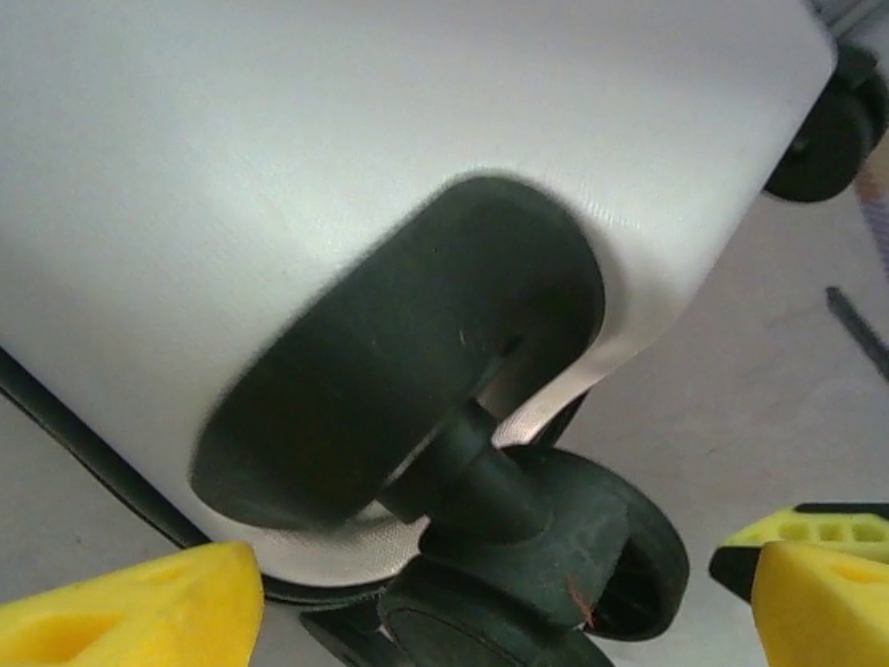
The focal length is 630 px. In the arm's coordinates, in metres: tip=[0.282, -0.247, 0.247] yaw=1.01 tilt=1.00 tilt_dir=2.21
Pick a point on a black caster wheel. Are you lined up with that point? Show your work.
Black caster wheel: pixel (506, 666)
Spot straight below the gripper: (428, 591)
Offset right in the image ≈ 0.013 m
Offset up in the image ≈ -0.013 m
Image right, in the arm's axes = (cos(yaw), sin(yaw)) = (cos(1.01), sin(1.01)) = (0.532, 0.847)
Image up, in the arm's axes = (-sin(yaw), cos(yaw)) = (-0.847, 0.532)
Move = offset right × image right + offset up × image up = 0.013 × (0.532, 0.847) + (-0.013) × (-0.847, 0.532) = (0.018, 0.004) m
New position = tip + move = (0.282, -0.247) + (0.018, 0.004) = (0.300, -0.243) m
Length of the move = √(0.018² + 0.004²) = 0.018 m
Lined up (within 0.02 m)? 0.018 < 0.02, so yes
